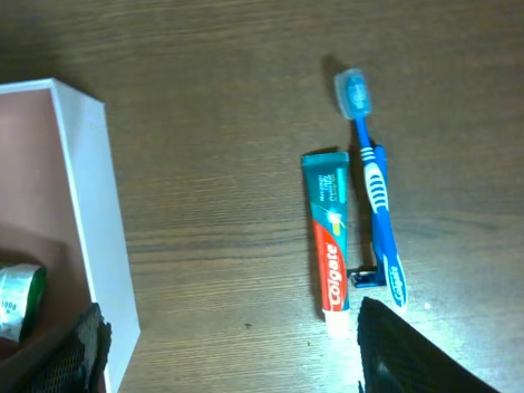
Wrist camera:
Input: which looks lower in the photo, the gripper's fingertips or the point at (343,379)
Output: In the photo, the point at (343,379) appears lower than the gripper's fingertips.
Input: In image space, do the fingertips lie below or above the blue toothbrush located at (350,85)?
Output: The fingertips appear below the blue toothbrush located at (350,85) in the picture.
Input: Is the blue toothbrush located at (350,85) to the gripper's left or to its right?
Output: The lateral correction needed for the blue toothbrush located at (350,85) is to the right.
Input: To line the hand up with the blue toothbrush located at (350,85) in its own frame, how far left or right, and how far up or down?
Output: Aligning the claw with the blue toothbrush located at (350,85) in the gripper frame takes 9.7 centimetres right and 3.1 centimetres up.
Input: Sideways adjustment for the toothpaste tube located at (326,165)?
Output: The lateral shift required before the jaws line up with the toothpaste tube located at (326,165) is 8.4 centimetres right.
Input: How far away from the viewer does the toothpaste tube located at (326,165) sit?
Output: The distance from the camera to the toothpaste tube located at (326,165) is 28.4 centimetres.
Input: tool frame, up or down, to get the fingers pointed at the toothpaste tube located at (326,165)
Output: To aim directly at the toothpaste tube located at (326,165), the end effector must shift, in its own frame, down.
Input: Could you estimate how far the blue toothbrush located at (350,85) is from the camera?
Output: From the viewpoint of this photo, the blue toothbrush located at (350,85) is 26.6 centimetres away.
